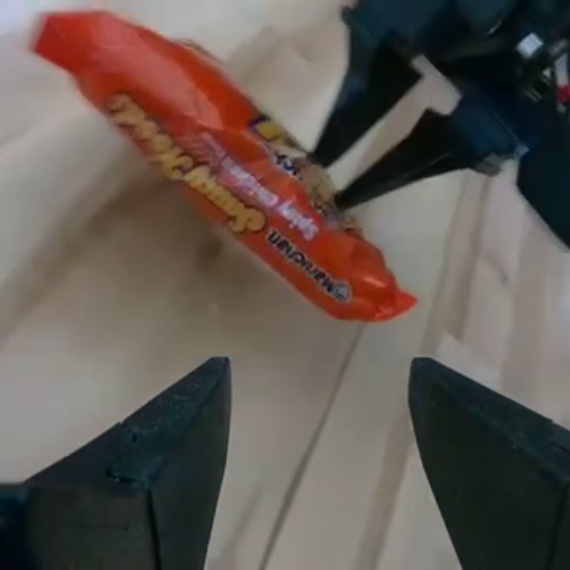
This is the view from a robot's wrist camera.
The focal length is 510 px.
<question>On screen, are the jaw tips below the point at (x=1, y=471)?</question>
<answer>No</answer>
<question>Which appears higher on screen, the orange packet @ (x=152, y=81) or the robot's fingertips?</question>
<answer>The orange packet @ (x=152, y=81)</answer>
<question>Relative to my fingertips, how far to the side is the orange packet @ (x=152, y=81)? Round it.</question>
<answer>Left: 5 centimeters</answer>
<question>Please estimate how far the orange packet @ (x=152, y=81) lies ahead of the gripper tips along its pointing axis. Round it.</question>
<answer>9 centimeters</answer>
